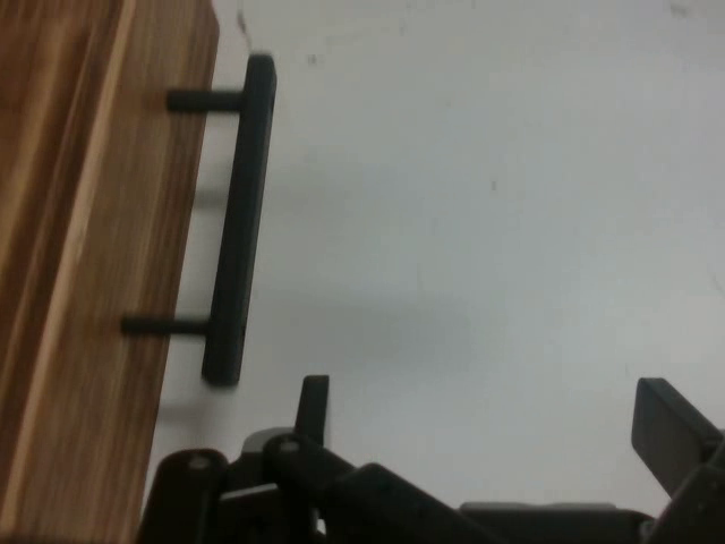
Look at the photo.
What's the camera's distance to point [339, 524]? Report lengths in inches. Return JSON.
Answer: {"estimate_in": 4.4}
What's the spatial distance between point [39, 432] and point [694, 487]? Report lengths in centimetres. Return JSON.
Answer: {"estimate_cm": 22.2}
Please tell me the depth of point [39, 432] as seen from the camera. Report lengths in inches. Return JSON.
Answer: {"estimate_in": 9.9}
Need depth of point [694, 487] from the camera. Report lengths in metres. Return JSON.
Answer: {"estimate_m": 0.110}
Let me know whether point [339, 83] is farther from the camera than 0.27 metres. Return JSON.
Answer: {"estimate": true}
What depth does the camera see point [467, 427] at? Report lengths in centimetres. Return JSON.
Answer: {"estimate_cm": 35.4}
